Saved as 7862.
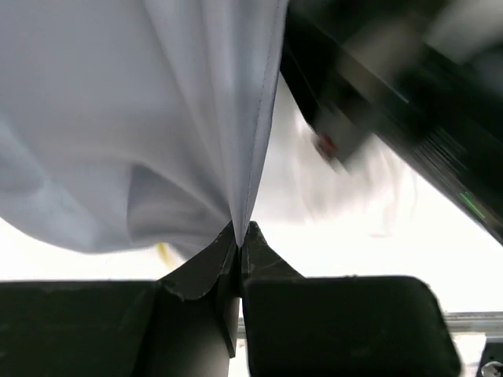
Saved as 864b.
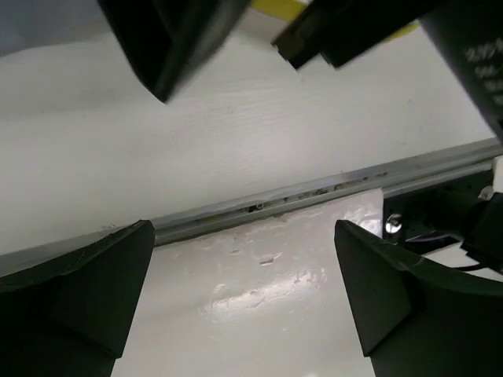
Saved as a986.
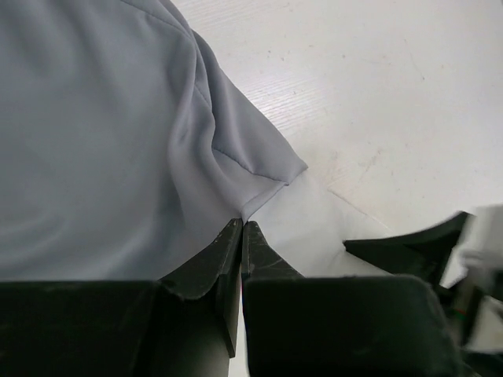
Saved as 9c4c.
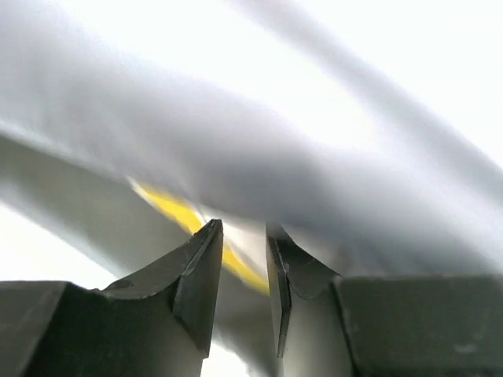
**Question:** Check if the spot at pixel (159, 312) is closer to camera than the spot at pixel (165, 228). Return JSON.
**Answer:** {"answer": true}

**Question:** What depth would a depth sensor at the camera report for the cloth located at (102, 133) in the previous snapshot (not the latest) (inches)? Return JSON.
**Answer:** {"answer_in": 9.4}

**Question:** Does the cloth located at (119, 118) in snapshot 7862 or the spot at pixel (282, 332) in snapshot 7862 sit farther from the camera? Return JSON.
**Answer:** {"answer": "cloth located at (119, 118) in snapshot 7862"}

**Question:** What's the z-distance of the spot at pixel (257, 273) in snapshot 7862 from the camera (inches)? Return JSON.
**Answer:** {"answer_in": 3.2}

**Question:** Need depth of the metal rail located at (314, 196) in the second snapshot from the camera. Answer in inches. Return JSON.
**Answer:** {"answer_in": 14.9}

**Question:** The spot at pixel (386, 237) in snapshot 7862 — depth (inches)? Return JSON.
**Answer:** {"answer_in": 13.6}

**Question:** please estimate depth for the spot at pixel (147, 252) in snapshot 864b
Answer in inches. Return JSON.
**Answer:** {"answer_in": 5.9}

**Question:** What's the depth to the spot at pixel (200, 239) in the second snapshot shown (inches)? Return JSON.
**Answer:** {"answer_in": 13.7}

